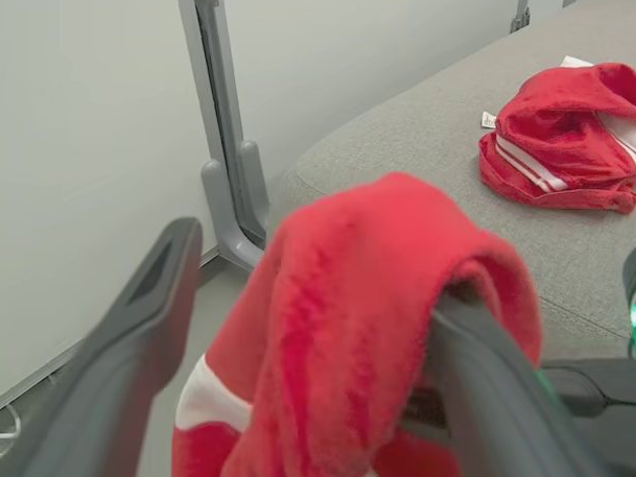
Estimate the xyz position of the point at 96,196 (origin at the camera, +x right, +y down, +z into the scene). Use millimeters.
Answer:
(-298, -57, 682)

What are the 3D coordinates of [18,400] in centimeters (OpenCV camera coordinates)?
(-44.4, 24.0, 76.5)

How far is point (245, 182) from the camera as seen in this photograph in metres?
0.88

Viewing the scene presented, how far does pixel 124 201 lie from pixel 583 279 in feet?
1.91

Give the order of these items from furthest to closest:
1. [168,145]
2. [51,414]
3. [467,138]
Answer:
[168,145] > [467,138] > [51,414]

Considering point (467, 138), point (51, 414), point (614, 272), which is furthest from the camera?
point (467, 138)

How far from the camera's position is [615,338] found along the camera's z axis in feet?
1.21

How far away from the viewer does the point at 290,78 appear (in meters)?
0.87

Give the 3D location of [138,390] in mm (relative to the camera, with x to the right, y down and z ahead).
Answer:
(-26, 22, 76)

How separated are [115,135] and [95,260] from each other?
0.596ft

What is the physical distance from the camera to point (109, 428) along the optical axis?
2.64 inches

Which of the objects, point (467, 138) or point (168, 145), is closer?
point (467, 138)

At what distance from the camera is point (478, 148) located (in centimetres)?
52.3

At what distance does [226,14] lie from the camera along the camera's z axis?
0.72 meters

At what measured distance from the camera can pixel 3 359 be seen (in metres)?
0.67

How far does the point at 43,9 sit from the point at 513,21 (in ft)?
4.19

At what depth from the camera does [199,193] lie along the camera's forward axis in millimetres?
821

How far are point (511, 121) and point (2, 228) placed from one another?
0.58m

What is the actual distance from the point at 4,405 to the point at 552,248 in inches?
28.04

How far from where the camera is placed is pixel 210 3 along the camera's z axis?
69.3 cm

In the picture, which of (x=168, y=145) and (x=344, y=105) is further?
(x=344, y=105)

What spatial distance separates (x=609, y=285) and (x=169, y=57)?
0.59 metres

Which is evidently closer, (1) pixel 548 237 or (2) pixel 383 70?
(1) pixel 548 237
